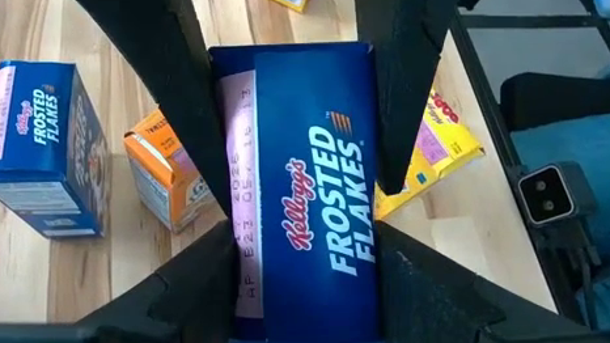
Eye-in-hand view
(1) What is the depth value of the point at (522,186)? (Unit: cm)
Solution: 40.8 centimeters.
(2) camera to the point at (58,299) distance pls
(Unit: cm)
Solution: 28.8 centimeters.
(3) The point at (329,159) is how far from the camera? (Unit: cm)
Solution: 9.3 centimeters.
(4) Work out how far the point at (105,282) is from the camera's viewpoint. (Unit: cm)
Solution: 30.0 centimeters.
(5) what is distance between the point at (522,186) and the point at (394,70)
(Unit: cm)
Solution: 36.2 centimeters.
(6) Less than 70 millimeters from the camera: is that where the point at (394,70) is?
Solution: No.
